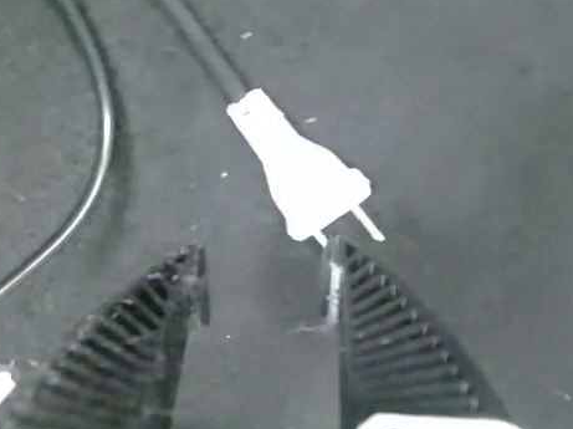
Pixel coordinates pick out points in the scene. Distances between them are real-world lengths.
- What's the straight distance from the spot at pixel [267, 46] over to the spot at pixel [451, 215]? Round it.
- Approximately 7 centimetres.
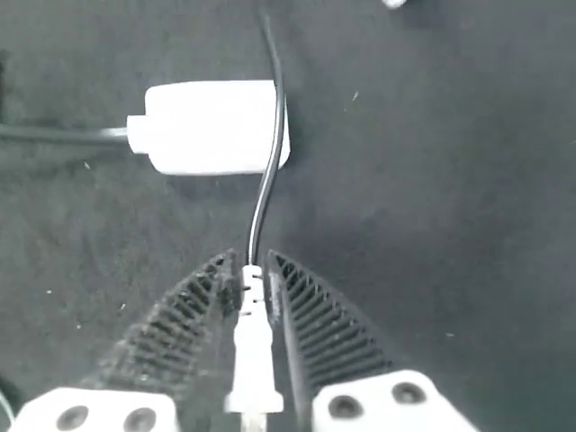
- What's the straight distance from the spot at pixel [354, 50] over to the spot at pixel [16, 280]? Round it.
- Approximately 16 centimetres.
